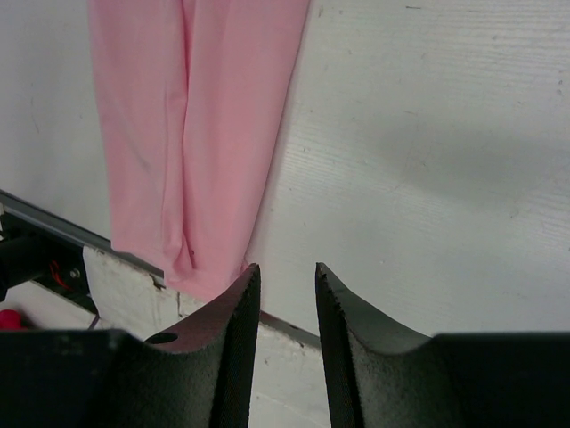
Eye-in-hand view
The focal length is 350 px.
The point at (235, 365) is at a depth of 3 in.
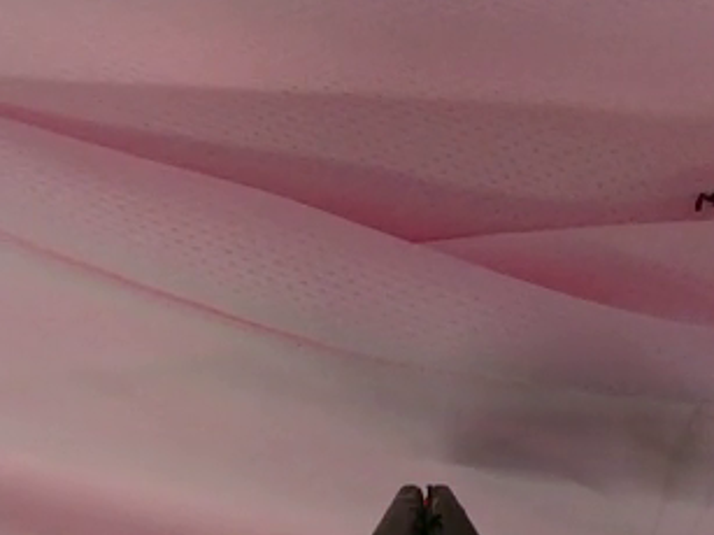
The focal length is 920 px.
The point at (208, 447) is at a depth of 7 in.
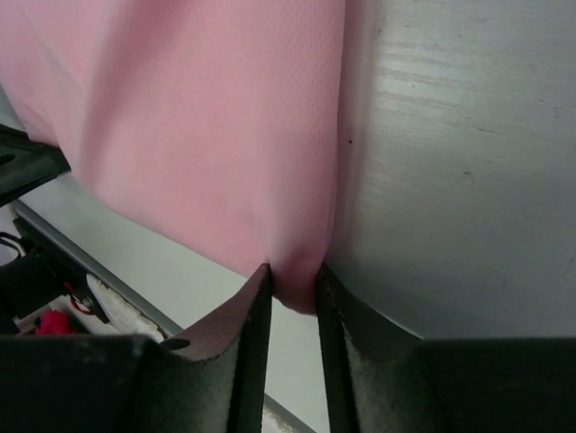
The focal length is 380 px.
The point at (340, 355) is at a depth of 3 in.
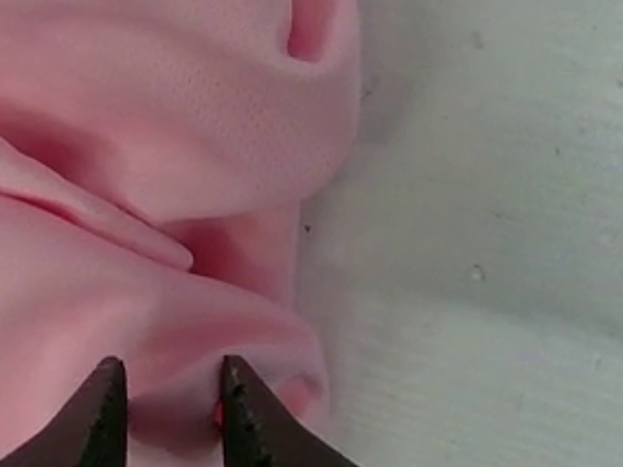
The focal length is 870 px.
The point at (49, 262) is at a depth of 6 in.
